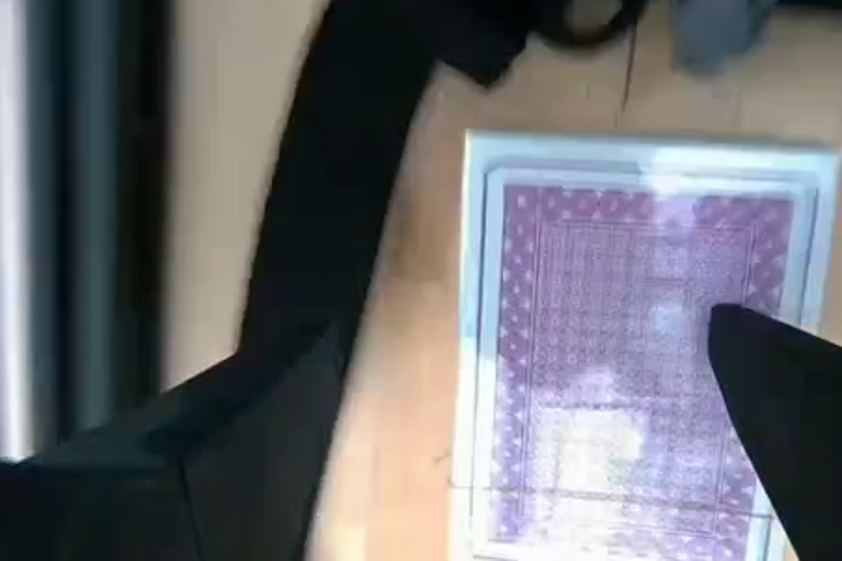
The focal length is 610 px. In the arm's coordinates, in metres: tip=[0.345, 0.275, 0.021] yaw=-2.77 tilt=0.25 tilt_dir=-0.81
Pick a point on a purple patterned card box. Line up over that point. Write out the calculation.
Purple patterned card box: at (632, 271)
Where the gripper would land: (535, 313)
Gap right in the picture ≈ 0.019 m
Gap up in the picture ≈ 0.009 m
Picture right, in the arm's axes = (cos(yaw), sin(yaw)) = (cos(-2.77), sin(-2.77)) = (-0.932, -0.363)
Picture up, in the arm's axes = (-sin(yaw), cos(yaw)) = (0.363, -0.932)
Move = gap right × picture right + gap up × picture up = 0.019 × (-0.932, -0.363) + 0.009 × (0.363, -0.932) = (-0.014, -0.015) m
Goal = tip + move = (0.345, 0.275) + (-0.014, -0.015) = (0.331, 0.260) m
Distance to move = √((-0.014)² + (-0.015)²) = 0.021 m
Lined up already (within 0.02 m)? 0.021 ≥ 0.02, so no
